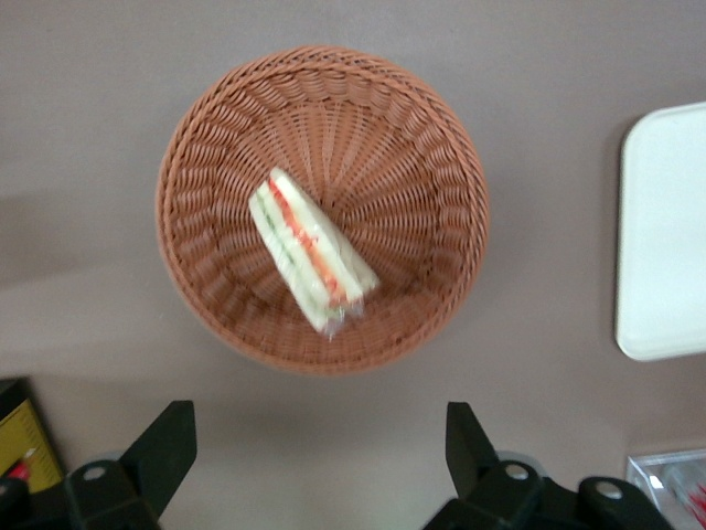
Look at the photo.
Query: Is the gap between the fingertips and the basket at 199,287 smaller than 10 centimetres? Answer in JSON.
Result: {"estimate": false}
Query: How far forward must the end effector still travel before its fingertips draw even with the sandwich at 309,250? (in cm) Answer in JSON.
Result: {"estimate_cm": 19}
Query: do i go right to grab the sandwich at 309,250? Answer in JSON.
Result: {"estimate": false}
